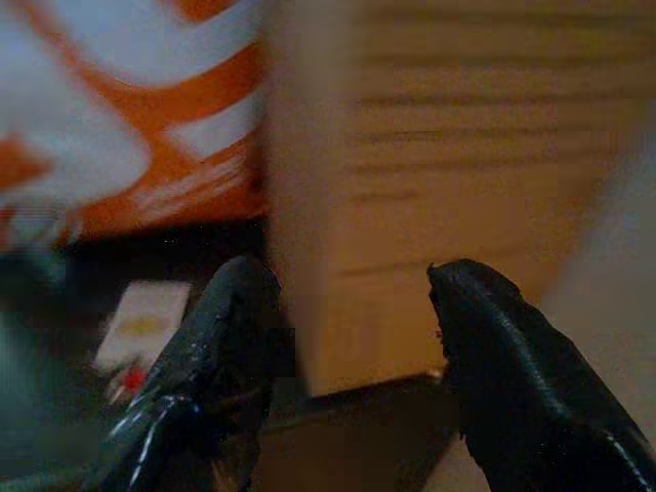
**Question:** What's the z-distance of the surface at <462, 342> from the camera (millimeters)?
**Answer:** 84

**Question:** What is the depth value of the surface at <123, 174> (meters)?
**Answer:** 0.344

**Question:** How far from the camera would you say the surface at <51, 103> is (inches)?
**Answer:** 11.6

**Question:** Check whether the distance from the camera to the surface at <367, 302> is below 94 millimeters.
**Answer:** no

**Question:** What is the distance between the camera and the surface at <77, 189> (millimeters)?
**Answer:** 341

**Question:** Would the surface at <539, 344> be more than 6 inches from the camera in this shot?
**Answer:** no

